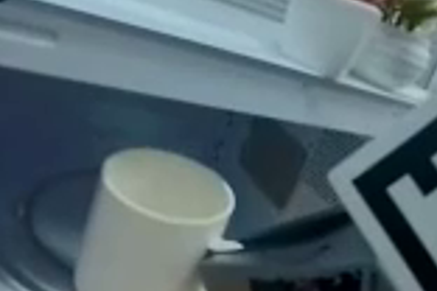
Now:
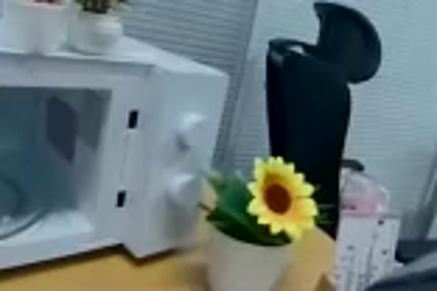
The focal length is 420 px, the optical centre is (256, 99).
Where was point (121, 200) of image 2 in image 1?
hidden
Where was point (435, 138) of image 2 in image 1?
out of view
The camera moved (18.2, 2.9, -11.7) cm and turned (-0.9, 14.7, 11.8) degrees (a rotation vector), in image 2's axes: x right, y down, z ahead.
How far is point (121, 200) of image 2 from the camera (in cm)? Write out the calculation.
Match in image 1: hidden, so can't triangulate
Depth ≈ 49.7 cm
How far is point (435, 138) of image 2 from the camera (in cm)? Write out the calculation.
Match in image 1: out of view, so can't triangulate
Depth ≈ 179.7 cm
